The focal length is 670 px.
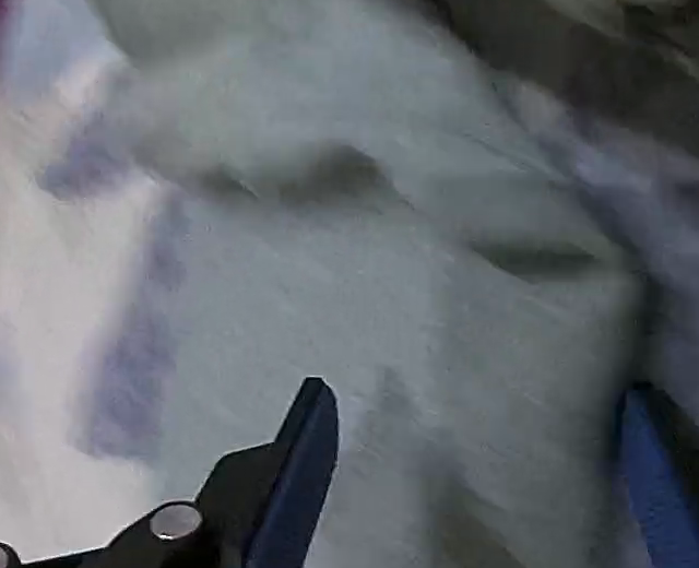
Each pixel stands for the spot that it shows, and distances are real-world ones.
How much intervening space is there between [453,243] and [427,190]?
1.4 centimetres

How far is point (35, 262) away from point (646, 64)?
329mm

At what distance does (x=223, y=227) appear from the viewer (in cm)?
22.0

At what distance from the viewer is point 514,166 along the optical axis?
0.145 meters

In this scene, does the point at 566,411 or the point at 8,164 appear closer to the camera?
the point at 566,411

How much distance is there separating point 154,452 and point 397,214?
152mm

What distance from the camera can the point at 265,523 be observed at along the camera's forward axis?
0.086 metres

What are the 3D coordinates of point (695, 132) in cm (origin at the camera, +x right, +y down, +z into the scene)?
(6.8, -3.0, 11.9)

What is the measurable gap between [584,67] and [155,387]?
0.638 ft

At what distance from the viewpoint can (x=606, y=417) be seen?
0.428ft

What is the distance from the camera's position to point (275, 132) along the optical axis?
0.636 feet

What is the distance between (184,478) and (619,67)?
0.667ft

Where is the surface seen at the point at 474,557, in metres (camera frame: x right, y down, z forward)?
(0.028, 0.067, 0.153)

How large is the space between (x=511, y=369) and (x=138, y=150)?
0.183 m

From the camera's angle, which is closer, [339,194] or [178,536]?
[178,536]

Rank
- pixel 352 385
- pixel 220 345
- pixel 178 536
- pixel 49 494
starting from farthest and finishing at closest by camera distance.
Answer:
pixel 49 494 → pixel 220 345 → pixel 352 385 → pixel 178 536

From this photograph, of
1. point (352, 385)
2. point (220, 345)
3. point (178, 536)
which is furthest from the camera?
point (220, 345)

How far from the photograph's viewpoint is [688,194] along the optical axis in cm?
12.1

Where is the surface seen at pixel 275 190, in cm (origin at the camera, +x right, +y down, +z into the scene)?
(-2.2, -2.7, 19.9)

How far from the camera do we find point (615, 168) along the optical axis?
0.434 ft

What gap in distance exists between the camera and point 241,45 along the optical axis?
209 millimetres

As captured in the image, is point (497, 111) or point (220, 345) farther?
point (220, 345)

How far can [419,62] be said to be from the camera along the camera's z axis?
16.2 centimetres
